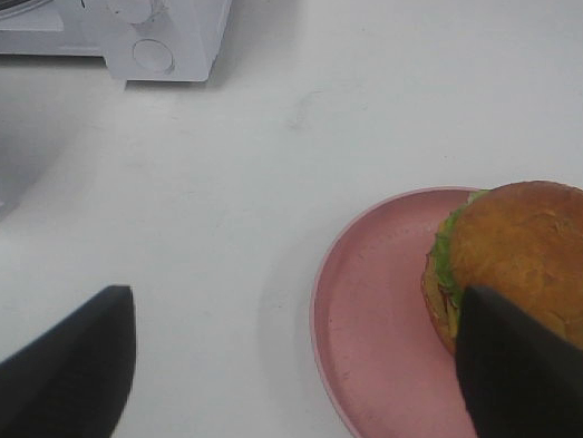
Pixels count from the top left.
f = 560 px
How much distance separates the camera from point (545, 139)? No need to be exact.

48 centimeters

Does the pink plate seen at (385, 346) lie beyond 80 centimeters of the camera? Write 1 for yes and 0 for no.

0

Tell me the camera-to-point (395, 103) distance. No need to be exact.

51 centimeters

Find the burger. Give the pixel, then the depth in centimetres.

(543, 263), 30 centimeters

